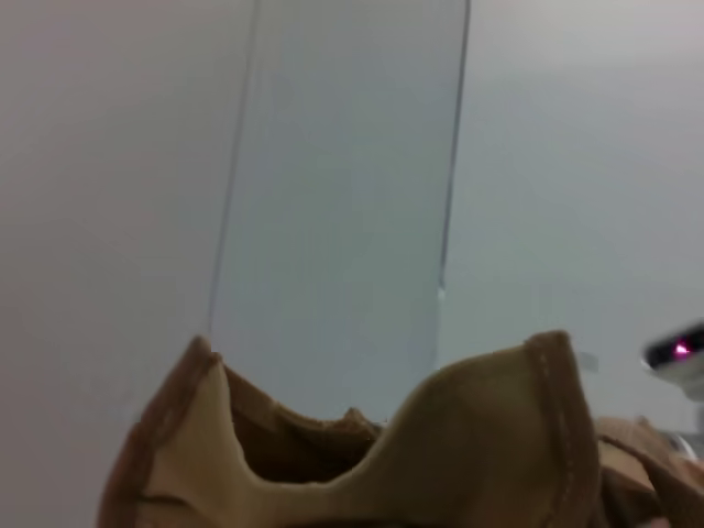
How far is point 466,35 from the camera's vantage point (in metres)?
1.01

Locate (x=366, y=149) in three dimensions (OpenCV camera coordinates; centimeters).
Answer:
(2.7, -14.5, 82.2)

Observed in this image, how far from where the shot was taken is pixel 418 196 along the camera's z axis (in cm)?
91.1

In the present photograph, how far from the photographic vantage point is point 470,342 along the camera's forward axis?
894 millimetres

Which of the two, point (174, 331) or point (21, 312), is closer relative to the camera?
point (21, 312)

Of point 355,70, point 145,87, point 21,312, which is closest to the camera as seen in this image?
point 21,312

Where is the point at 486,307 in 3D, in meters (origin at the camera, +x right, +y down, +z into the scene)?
(0.189, 0.054, 0.894)

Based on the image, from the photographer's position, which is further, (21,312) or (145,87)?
(145,87)

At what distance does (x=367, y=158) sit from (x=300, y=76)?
0.14 m

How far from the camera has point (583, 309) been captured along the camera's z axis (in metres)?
0.83

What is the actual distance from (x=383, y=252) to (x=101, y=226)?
0.39m

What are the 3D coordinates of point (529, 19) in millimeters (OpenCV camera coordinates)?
(263, -354, 963)

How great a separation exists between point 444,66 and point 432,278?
310mm

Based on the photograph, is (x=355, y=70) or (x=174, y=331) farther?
(x=355, y=70)

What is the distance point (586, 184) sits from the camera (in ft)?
2.83

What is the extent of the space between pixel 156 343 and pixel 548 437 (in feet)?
1.48

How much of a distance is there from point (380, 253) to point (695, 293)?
363mm

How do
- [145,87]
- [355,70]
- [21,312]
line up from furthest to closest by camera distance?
[355,70] → [145,87] → [21,312]

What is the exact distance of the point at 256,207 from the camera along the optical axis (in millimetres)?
675

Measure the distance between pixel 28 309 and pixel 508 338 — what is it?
1.910 ft

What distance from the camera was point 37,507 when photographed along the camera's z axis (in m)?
0.49

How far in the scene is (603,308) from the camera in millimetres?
814

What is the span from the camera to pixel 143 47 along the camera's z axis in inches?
22.75
